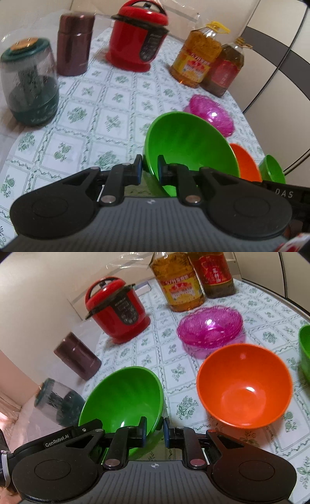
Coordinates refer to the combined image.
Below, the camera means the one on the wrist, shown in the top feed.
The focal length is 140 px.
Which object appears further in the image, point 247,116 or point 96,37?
point 247,116

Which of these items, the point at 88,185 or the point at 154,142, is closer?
the point at 88,185

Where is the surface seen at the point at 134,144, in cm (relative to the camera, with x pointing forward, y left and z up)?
(30.6, 3.4, -4.7)

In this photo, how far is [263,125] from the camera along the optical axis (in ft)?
3.92

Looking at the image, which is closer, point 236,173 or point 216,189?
point 216,189

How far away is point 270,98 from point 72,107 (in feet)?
5.60

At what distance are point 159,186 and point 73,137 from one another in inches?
8.42

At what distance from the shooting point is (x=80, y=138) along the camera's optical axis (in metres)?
0.26

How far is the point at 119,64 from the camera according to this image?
0.52 metres

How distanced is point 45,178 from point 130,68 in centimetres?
46.5

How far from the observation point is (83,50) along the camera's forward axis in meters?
0.36

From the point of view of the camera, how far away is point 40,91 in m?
0.19

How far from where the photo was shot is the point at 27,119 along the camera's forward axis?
0.655 ft

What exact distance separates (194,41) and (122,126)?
1.579ft

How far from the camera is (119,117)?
346mm

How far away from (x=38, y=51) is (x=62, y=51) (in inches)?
8.38

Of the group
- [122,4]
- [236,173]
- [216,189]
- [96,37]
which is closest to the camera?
[216,189]

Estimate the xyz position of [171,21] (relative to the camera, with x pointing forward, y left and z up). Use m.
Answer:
(1.493, -0.261, 1.265)

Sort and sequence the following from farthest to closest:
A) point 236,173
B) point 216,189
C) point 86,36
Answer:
point 86,36 → point 236,173 → point 216,189

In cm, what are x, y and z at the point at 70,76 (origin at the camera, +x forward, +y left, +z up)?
(38.4, 24.9, 14.2)

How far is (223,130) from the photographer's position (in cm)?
40.9

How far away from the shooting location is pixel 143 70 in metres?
0.56

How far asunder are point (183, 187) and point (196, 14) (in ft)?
6.68
